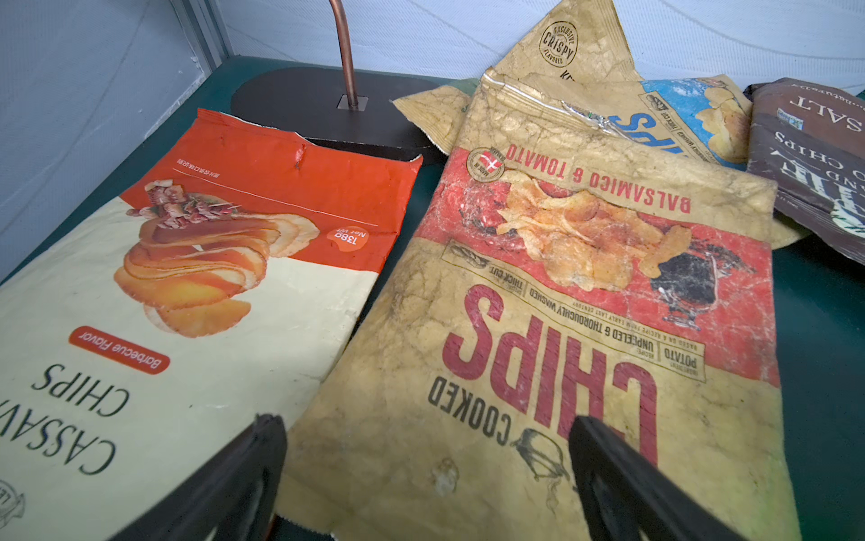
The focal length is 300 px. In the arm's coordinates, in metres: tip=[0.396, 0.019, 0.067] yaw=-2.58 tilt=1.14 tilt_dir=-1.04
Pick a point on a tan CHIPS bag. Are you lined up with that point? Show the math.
Tan CHIPS bag: pixel (578, 291)
Going straight down, the gripper lands at: (422, 455)
Error right in the image ~ 0.091 m
Error up in the image ~ 0.079 m
Image right, in the arm's axes = (cos(yaw), sin(yaw)) = (cos(-2.58), sin(-2.58)) = (-0.846, -0.533)
Image up, in the arm's axes = (-sin(yaw), cos(yaw)) = (0.533, -0.846)
Move = error right * image right + error up * image up = 0.091 * (-0.846, -0.533) + 0.079 * (0.533, -0.846) = (-0.035, -0.115) m
New position = tip + move = (0.396, 0.019) + (-0.035, -0.115) = (0.361, -0.096) m
Length of the move = sqrt((-0.035)**2 + (-0.115)**2) = 0.120 m
Lined up (within 0.02 m)? 0.120 >= 0.02, so no
